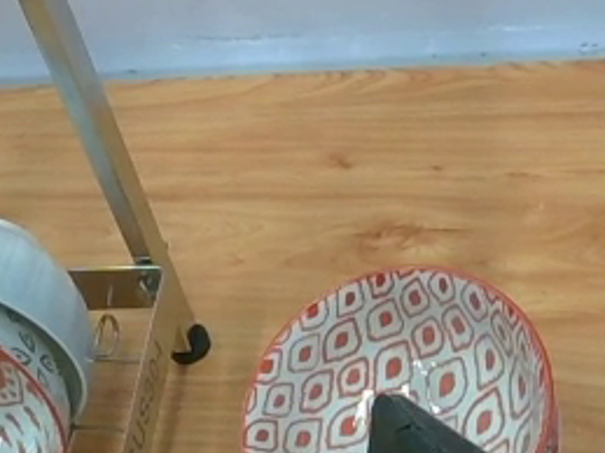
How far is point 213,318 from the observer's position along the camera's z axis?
49.0 centimetres

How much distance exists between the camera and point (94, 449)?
44.0 cm

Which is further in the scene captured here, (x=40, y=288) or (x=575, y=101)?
(x=575, y=101)

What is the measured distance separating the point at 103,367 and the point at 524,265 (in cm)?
22.6

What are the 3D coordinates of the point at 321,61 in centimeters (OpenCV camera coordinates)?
(1.1, -11.2, 63.8)

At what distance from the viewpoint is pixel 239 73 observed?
0.644m

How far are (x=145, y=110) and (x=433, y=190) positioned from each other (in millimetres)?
213

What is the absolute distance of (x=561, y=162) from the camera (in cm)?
53.2

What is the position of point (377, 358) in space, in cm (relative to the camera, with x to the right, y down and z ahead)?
(3.1, 5.6, 38.6)

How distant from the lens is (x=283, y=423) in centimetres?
36.7

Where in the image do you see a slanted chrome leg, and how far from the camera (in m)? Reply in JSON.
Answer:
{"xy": [45, 24], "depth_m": 0.331}

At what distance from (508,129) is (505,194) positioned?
2.12 inches

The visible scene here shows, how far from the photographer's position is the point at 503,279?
48.0cm

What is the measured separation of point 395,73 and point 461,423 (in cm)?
30.1

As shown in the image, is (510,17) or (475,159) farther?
(510,17)

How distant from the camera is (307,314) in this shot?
372mm

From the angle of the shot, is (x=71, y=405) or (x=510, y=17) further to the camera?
(x=510, y=17)

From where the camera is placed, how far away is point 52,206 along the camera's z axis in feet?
1.883
